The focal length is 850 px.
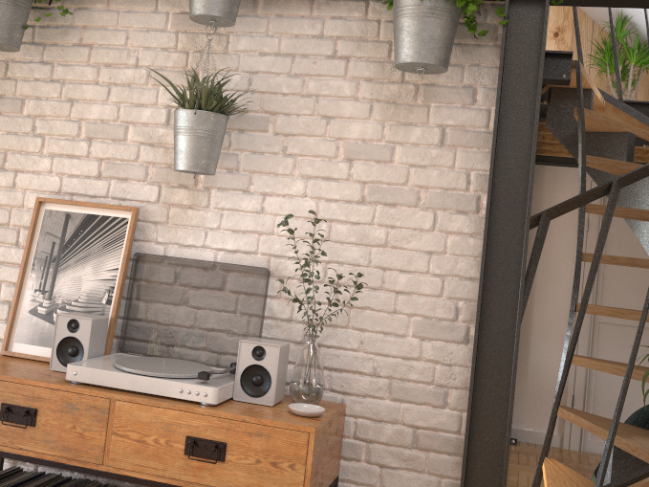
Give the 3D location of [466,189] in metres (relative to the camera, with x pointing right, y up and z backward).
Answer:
(0.47, 0.18, -2.81)

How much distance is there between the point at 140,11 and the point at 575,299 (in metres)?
2.27

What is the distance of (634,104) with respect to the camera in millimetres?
4990

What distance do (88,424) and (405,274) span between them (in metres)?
1.11

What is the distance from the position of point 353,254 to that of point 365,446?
0.64 m

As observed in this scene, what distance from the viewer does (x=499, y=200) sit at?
275 centimetres

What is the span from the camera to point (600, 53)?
668cm

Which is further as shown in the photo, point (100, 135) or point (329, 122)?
point (100, 135)

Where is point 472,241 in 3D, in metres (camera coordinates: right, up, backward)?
(0.49, 0.01, -2.80)

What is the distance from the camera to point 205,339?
2.98 meters

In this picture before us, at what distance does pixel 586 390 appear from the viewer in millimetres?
7204

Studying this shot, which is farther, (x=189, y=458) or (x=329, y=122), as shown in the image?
(x=329, y=122)

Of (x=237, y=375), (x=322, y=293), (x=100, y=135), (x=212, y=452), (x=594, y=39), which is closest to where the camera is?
(x=212, y=452)

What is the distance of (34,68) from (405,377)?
1.81 m

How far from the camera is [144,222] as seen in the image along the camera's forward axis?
3075mm

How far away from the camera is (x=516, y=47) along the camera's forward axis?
9.01 ft

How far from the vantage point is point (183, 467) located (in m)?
2.53

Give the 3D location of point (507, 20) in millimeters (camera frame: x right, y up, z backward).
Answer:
(588, 717, -2699)

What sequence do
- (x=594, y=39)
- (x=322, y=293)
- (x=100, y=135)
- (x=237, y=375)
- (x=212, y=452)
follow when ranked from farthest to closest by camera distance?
(x=594, y=39)
(x=100, y=135)
(x=322, y=293)
(x=237, y=375)
(x=212, y=452)

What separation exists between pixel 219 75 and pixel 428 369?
1.26 m

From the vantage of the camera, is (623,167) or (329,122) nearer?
(329,122)

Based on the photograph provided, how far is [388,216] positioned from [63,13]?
4.65 ft

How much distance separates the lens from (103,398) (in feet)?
8.51
